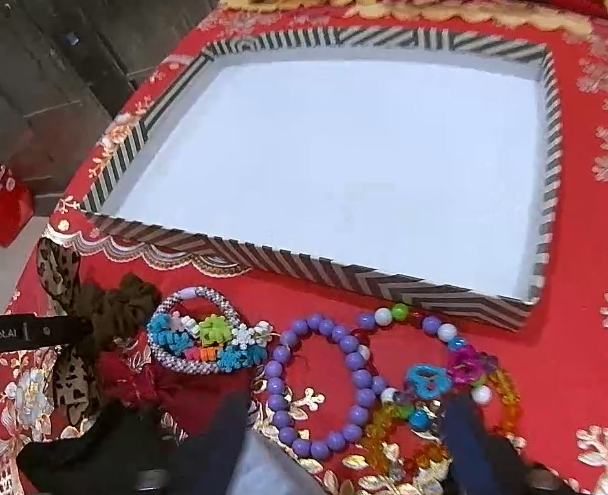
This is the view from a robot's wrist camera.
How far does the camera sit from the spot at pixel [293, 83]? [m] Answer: 0.345 m
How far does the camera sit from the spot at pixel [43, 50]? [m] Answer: 0.931 m
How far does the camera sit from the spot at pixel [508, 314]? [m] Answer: 0.163 m
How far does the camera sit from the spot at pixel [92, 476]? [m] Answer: 0.168 m
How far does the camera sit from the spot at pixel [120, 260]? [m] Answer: 0.295 m
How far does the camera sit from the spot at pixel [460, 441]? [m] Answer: 0.090 m
